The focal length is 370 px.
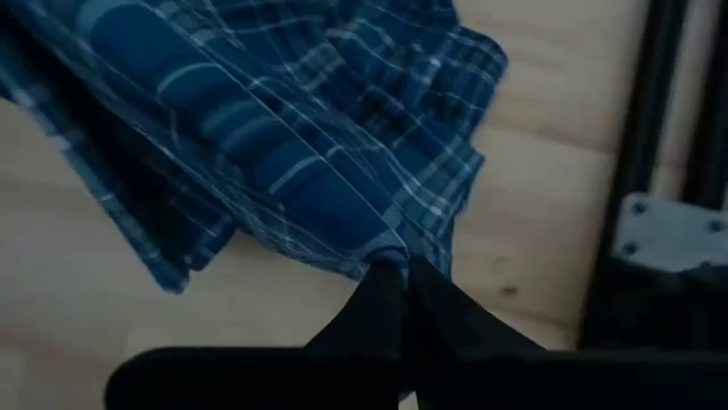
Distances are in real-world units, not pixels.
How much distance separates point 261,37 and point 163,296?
226 millimetres

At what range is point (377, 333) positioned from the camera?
6.2 cm

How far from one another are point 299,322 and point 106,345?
163 mm

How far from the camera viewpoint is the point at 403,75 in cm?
29.1

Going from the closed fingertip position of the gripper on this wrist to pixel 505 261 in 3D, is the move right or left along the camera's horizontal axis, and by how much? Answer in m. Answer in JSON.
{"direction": "right", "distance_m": 0.102}

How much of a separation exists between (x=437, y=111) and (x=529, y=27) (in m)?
0.108

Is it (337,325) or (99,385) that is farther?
(99,385)

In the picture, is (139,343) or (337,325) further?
(139,343)

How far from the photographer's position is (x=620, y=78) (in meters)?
0.298

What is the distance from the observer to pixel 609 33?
300mm

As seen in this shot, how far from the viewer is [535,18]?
30.2 cm

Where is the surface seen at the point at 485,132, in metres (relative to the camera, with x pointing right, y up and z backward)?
(0.097, 0.060, -0.300)

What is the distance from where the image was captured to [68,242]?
30.5 centimetres

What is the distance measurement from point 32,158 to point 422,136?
32.7 centimetres

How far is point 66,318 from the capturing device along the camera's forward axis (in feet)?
0.996

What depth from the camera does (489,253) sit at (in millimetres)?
296

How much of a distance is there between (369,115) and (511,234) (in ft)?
0.485

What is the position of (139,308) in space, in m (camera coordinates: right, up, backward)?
(-0.187, -0.084, -0.302)

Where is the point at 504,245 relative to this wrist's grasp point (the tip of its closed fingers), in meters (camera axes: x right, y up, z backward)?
(0.101, -0.013, -0.187)

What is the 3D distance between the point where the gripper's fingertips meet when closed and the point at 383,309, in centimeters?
3.9

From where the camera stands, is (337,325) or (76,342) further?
(76,342)

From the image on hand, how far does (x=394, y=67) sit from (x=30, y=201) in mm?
324

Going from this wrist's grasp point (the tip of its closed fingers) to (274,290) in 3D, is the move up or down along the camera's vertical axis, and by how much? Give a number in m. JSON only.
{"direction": "down", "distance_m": 0.050}

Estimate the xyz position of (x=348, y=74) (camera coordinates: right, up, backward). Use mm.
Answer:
(-14, 105, -293)

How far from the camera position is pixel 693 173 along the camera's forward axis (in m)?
0.289
